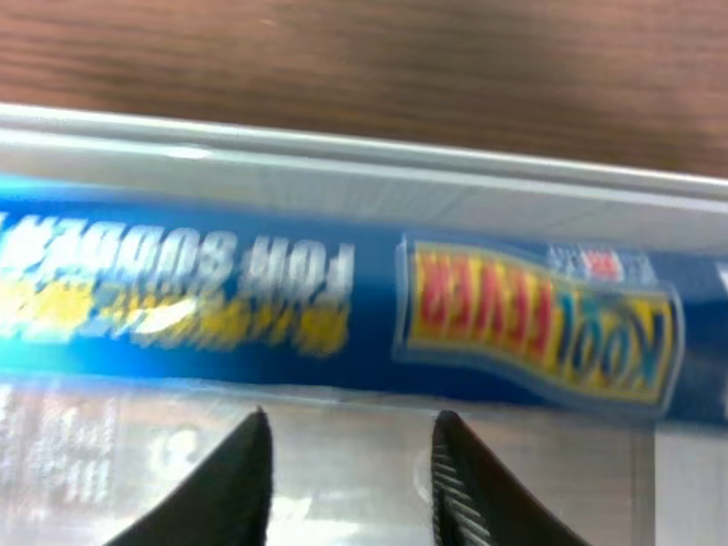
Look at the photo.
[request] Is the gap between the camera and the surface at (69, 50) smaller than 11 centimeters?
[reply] no
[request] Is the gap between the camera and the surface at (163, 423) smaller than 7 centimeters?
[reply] no
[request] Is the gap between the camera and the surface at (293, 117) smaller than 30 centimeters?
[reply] yes
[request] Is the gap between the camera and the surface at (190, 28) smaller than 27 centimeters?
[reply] yes
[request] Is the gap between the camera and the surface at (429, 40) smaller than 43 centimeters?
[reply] yes
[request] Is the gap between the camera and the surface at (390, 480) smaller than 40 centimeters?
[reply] yes
